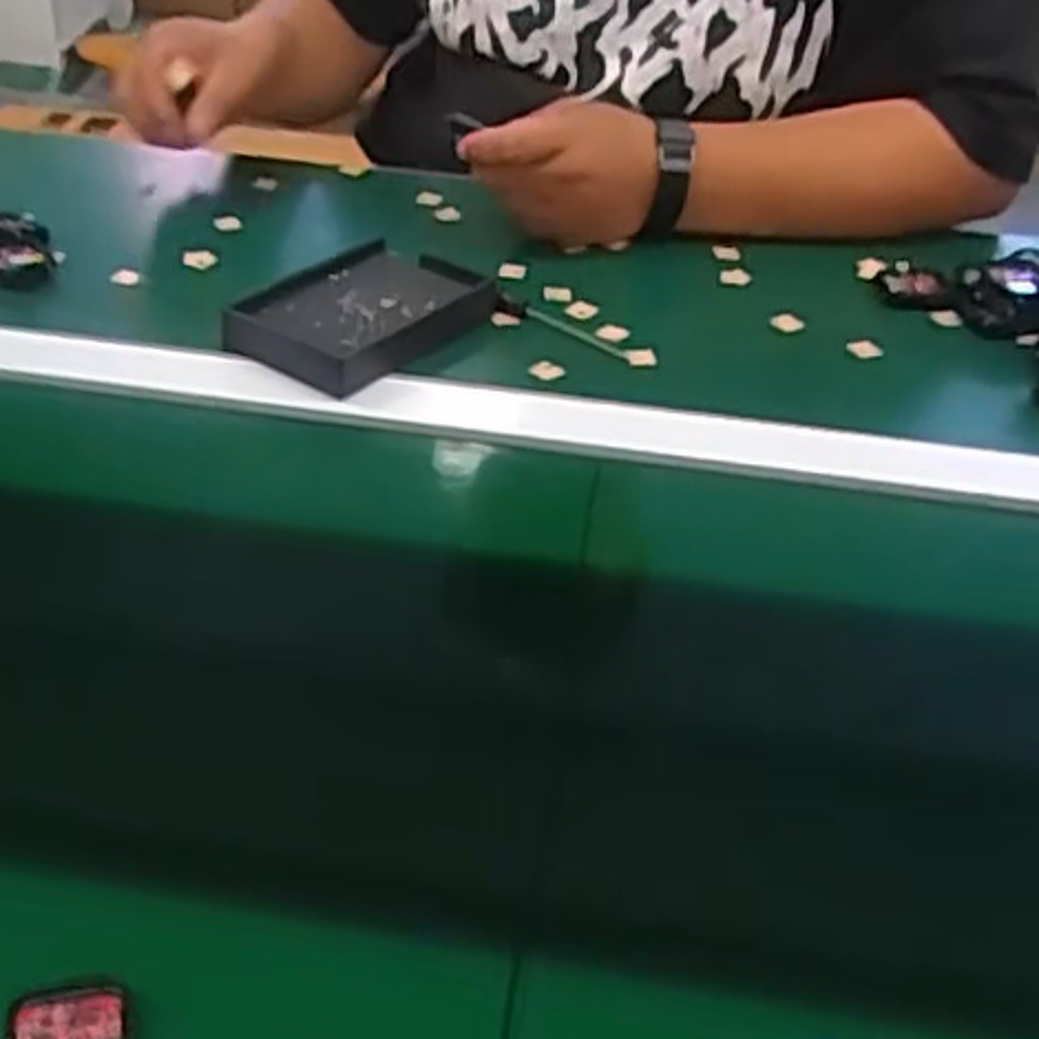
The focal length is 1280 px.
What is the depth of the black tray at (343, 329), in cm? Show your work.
Endpoints: (222, 346), (499, 294)
Real size ~ 15.8 cm
Apparent size = sqrt((499 - 222)**2 + (346 - 294)**2) = 282 px
Depth = focal length * real size / apparent size = 1280 * 15.8 / 282 = 71.7 cm
